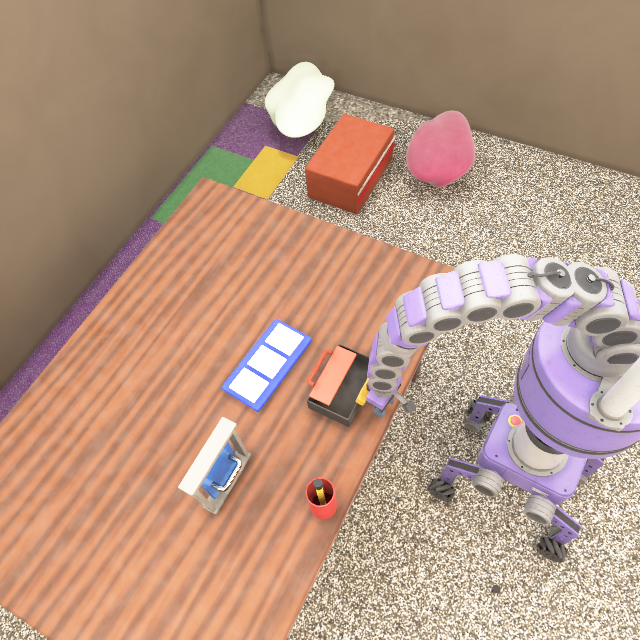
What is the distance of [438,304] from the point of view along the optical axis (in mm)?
1093

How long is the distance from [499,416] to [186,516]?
108.8 centimetres

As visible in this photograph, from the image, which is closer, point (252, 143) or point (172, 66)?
point (172, 66)

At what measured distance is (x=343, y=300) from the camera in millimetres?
1809

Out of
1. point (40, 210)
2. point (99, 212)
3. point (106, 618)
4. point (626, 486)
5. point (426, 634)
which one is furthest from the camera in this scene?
point (99, 212)

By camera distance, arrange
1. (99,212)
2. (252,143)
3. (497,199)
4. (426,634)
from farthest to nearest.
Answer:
(252,143) > (497,199) > (99,212) > (426,634)

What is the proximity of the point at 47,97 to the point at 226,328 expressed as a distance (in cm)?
126.1

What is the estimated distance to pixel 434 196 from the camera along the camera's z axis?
9.868ft

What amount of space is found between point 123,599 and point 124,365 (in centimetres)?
65.3

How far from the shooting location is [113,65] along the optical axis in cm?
246.1

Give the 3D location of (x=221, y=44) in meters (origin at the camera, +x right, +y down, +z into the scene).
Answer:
(-0.530, -1.484, 3.073)

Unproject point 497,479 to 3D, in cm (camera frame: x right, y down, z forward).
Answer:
(59.5, 53.5, 191.3)

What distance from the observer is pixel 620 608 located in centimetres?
199.3

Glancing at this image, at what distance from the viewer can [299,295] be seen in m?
1.829

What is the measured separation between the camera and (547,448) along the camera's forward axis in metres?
1.695

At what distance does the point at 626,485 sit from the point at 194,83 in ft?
9.012

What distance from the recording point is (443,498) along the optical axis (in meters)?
2.176

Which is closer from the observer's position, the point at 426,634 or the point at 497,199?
the point at 426,634

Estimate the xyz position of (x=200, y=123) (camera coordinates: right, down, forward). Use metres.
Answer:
(-0.664, -1.091, 3.170)

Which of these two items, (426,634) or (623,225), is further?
(623,225)

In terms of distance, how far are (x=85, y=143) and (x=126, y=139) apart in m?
0.254

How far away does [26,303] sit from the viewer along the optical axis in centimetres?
252.7

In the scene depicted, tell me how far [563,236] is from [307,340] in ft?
5.648
